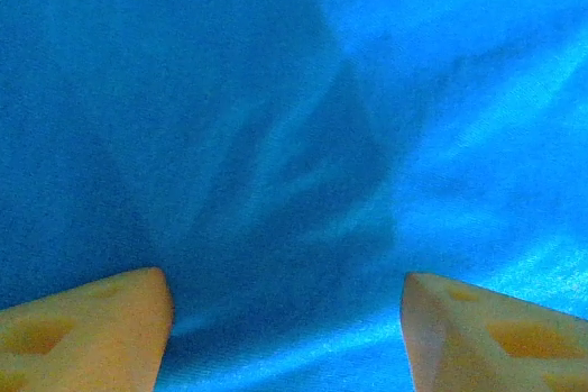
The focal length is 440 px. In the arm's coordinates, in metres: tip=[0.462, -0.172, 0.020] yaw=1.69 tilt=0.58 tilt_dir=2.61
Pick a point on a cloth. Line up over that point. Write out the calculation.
Cloth: at (274, 35)
Spot straight below the gripper: (272, 289)
Offset right in the image ≈ 0.000 m
Offset up in the image ≈ 0.055 m
Image right, in the arm's axes = (cos(yaw), sin(yaw)) = (cos(1.69), sin(1.69)) = (-0.119, 0.993)
Image up, in the arm's axes = (-sin(yaw), cos(yaw)) = (-0.993, -0.119)
Move = offset right × image right + offset up × image up = 0.000 × (-0.119, 0.993) + 0.055 × (-0.993, -0.119) = (-0.055, -0.007) m
Target = tip + move = (0.462, -0.172) + (-0.055, -0.007) = (0.407, -0.179) m
Length of the move = √((-0.055)² + (-0.007)²) = 0.055 m
Already lined up (within 0.02 m)? 0.055 ≥ 0.02, so no
